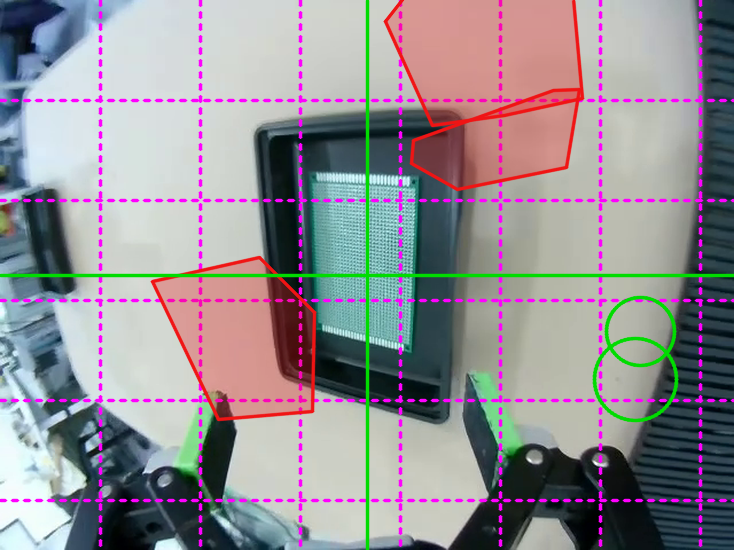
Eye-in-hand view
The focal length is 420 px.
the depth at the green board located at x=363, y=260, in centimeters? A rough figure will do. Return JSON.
{"answer_cm": 28}
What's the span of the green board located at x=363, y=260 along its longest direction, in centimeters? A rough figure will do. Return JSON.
{"answer_cm": 12}
